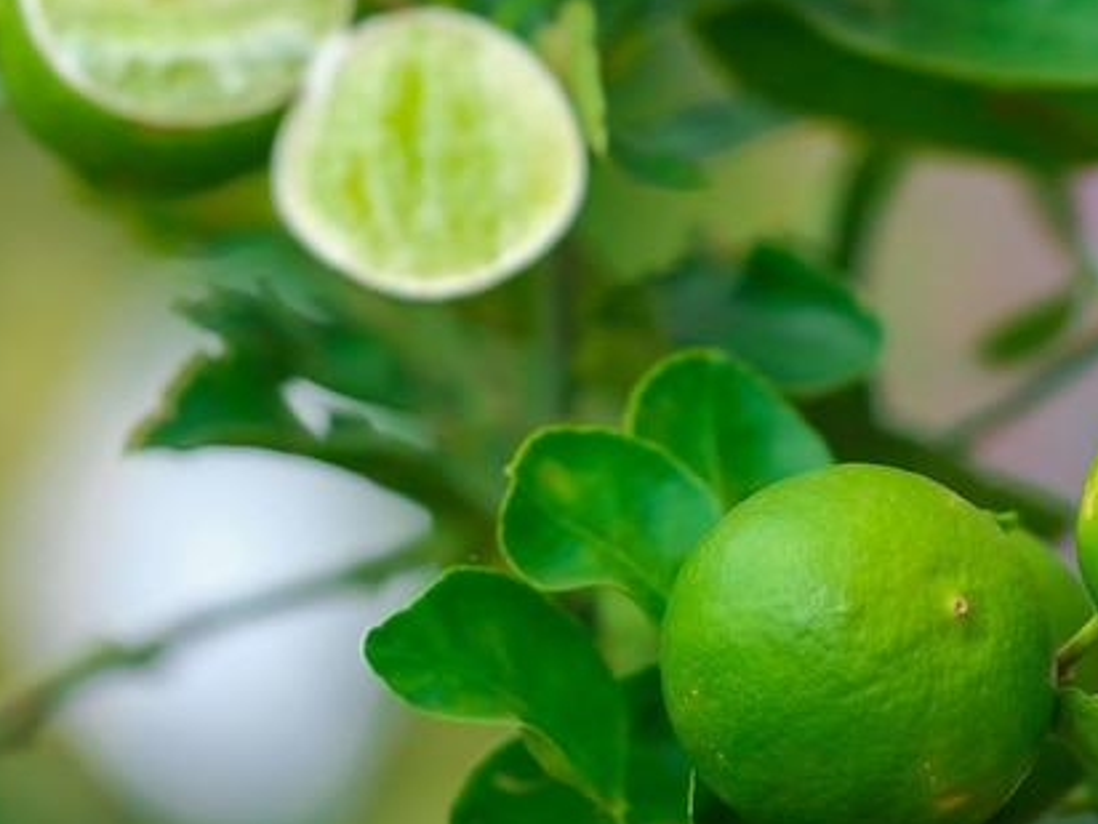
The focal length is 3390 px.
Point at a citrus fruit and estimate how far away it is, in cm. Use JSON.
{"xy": [859, 662], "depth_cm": 31.9}
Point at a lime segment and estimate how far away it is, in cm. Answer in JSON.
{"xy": [430, 156], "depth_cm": 40.7}
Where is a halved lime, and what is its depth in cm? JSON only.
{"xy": [163, 1], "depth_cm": 42.0}
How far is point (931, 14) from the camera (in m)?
0.426
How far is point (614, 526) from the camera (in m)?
0.347
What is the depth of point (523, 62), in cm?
40.8
